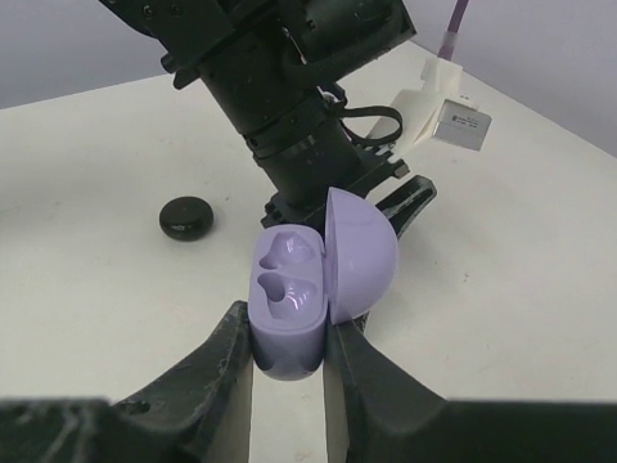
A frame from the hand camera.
1. distance pixel (x=386, y=138) and pixel (x=379, y=413)
Report lengths in centimetres.
27.2 cm
2. Need to know if pixel (x=379, y=413) is further from the camera than pixel (x=441, y=275). True or false?
False
3. Estimate depth: pixel (x=523, y=297). Report lengths in centimetres.
42.1 cm
4. Range to pixel (x=386, y=138) (centimetres)?
32.5 cm
5. How far back from the lens is pixel (x=71, y=354) (centimetres)?
35.6 cm
6. Guess how far pixel (x=252, y=242) is from the lens. Report lengths in centimetres.
45.3 cm
